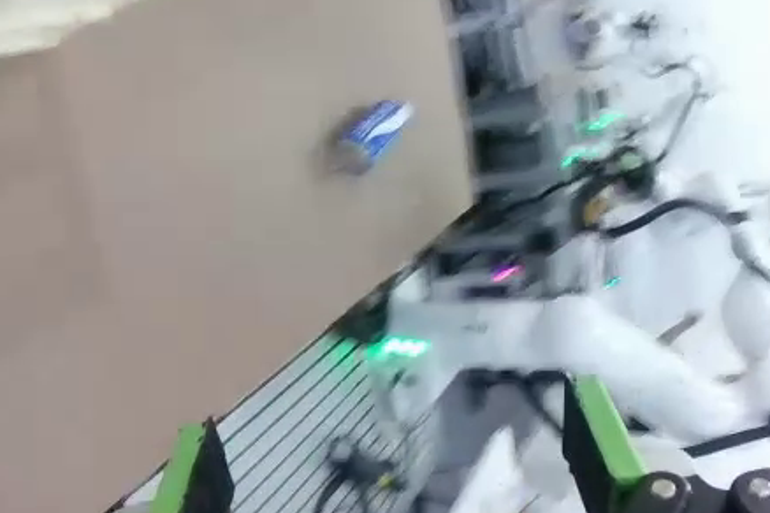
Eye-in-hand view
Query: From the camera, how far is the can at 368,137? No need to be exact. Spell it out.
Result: seventy-four centimetres
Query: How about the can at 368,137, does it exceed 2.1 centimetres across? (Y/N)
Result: Y
